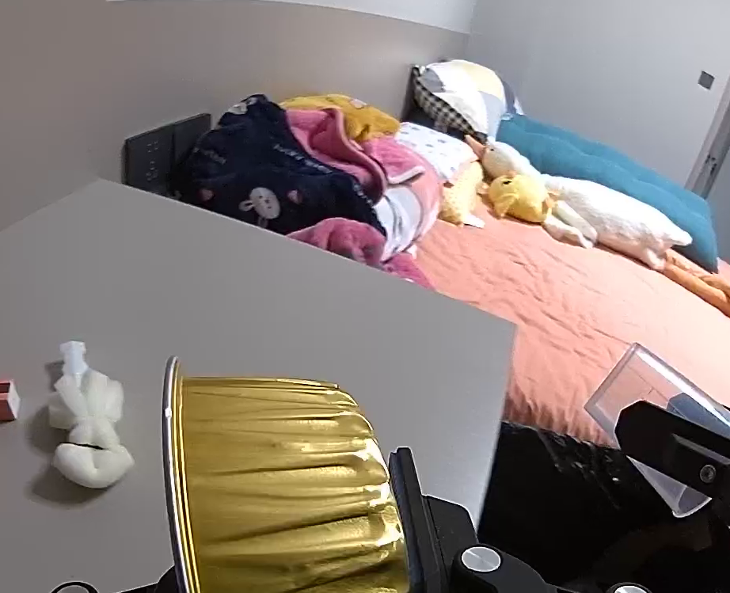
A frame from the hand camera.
the spot at pixel (275, 154) vs the spot at pixel (1, 103), which is further away
Answer:
The spot at pixel (275, 154).
distance the spot at pixel (207, 113) and the spot at pixel (690, 536)
A rough figure will do.
Answer:
855 millimetres.
So how far away from us is the spot at pixel (400, 582) in this picture? A rough figure will do.
Answer:
70 millimetres.
Taking depth into account, what's the distance between the spot at pixel (400, 582) and the spot at pixel (1, 103)? A rough figure will do.
Answer:
492 millimetres.
Answer this for the image: the spot at pixel (321, 455) closer to the camera than the spot at pixel (237, 183)? Write 1 for yes and 0 for no.
Answer:
1
Is it the spot at pixel (690, 536) or the spot at pixel (207, 113) that's farther from the camera?
Answer:
The spot at pixel (207, 113).
Length of the straight line joining the spot at pixel (321, 455) and the spot at pixel (237, 183)? A rough figure will do.
Answer:
567 millimetres.
